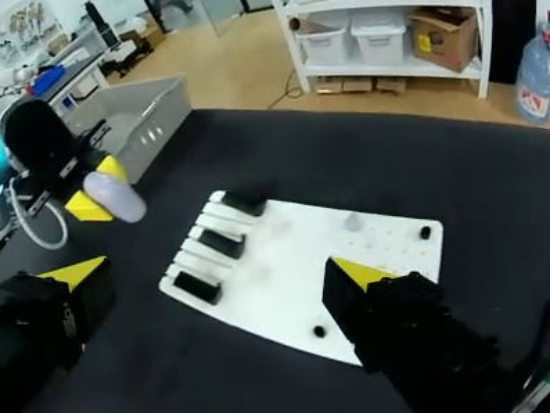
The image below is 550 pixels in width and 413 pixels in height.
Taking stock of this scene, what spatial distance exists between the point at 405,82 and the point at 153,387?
1771 mm

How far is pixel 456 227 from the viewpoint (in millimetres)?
278

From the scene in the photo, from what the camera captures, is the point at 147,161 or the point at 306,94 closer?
the point at 147,161

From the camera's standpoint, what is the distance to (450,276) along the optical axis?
25.2 centimetres

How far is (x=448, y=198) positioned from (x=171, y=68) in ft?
10.066

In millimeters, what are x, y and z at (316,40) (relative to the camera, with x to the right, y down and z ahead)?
(263, -908, 1445)

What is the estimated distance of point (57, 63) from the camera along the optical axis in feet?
9.017

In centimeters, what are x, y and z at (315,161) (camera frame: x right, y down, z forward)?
(5.5, -6.0, 39.6)

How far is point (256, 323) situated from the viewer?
0.281 meters

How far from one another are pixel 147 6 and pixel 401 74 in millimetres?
3772

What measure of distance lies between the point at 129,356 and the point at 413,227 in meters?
0.351

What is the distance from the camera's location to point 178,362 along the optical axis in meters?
0.277

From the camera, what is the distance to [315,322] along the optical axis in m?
0.266

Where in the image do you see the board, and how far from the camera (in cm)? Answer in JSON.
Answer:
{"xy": [273, 282], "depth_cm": 30.4}

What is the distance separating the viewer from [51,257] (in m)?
0.420

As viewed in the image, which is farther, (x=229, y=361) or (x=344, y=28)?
(x=344, y=28)

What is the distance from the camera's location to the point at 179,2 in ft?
10.106

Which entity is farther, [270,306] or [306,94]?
[306,94]
